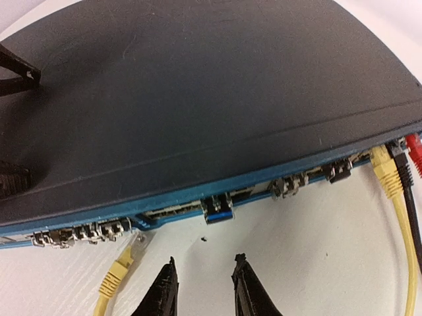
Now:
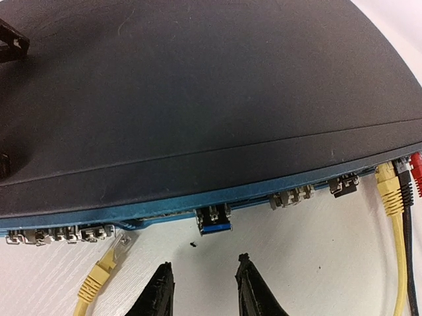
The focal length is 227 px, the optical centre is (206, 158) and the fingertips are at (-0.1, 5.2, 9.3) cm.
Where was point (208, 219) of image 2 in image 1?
[212, 209]
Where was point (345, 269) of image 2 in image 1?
[353, 255]
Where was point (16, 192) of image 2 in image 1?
[41, 198]
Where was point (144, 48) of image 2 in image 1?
[147, 68]
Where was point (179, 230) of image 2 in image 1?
[190, 227]
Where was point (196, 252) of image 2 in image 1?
[207, 246]
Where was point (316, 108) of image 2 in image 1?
[305, 104]
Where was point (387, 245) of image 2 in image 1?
[394, 229]
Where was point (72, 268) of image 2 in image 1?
[93, 269]
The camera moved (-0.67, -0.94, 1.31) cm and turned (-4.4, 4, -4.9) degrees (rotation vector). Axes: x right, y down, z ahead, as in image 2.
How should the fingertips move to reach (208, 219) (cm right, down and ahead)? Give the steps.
Match in image 1: (212, 209)
Lens distortion: small
Without the rotation = (212, 209) rotated by (4.4, -4, 4.9) degrees = (193, 191)
Shift in y = 191 - 219 = -28 px
Pixels from centre = 191 - 158 = 33 px
Depth = (focal length * move down - pixels from centre * move ahead) / shift = (227 * (-0.94) - 33 * 1.31) / (-28) = (-213.38 - 43.23) / (-28) = -256.61 / (-28) = 9.2 cm
Right of the camera = (x - centre x) * depth / focal length = (208 - 206) * 9.2 / 227 = 0.1 cm
Down from the camera = (y - centre y) * depth / focal length = (219 - 158) * 9.2 / 227 = 2.5 cm
Offset = (right, down, depth) - fingertips = (0.1, 2.5, 9.2) - (-0.1, 5.2, 9.3) = (0.2, -2.7, -0.1) cm
Is that point where the fingertips would close? no
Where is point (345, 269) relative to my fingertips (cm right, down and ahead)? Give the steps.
Match in image 1: (353, 255)
Lens distortion: too large to triangulate
Depth by eye ~ 11.0 cm
Right of the camera ~ 8.6 cm
Down from the camera ~ 6.9 cm
Offset = (right, down, depth) - fingertips = (8.6, 6.9, 11.0) - (-0.1, 5.2, 9.3) = (8.7, 1.7, 1.7) cm
Is that point where the fingertips would close? no
